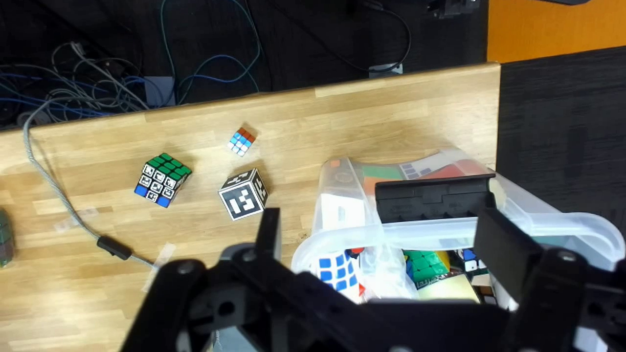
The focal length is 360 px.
[request] Which way, left or right, should you tell someone standing behind the camera and facing the same way to turn so the patterned cube seen at (166, 174) is straight ahead?
[reply] Left.
[request] Compared with the spot now at the image centre, does the patterned cube seen at (166, 174) slip out of the picture later or earlier when the camera turns left?
[reply] Later.
